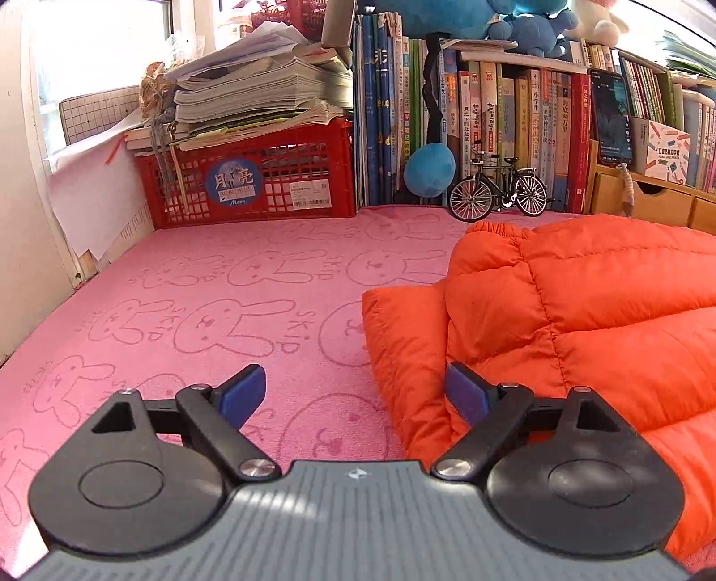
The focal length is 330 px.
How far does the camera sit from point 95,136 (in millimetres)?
355

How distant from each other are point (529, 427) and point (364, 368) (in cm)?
14.0

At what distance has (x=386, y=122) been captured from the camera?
0.403 metres

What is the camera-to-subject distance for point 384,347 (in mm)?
178

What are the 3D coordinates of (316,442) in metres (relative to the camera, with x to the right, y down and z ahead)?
(-0.022, 0.083, 0.167)

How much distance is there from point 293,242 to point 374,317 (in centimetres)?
23.4

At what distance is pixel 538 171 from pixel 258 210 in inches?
17.09

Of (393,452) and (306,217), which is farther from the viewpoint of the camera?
(306,217)

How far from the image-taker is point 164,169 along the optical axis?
432 millimetres

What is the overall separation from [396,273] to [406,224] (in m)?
0.130

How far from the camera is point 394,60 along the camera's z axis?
35.8 centimetres

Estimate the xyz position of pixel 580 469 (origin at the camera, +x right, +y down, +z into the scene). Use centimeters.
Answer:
(4.5, 3.6, 4.9)

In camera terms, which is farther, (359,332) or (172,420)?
(359,332)

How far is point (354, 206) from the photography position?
46.1 centimetres

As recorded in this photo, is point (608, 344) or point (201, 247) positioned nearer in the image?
point (608, 344)

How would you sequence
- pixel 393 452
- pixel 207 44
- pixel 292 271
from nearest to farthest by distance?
pixel 393 452 < pixel 292 271 < pixel 207 44

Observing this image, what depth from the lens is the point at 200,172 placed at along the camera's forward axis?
46.1cm

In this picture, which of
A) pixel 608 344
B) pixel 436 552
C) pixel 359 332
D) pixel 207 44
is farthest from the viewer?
pixel 207 44

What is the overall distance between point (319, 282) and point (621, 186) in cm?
46.6

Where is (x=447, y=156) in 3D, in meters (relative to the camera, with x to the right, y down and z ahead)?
(0.118, -0.173, 0.400)

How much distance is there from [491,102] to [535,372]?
42.2 cm

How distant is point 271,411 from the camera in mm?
186

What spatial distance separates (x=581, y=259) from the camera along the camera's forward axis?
5.94 inches
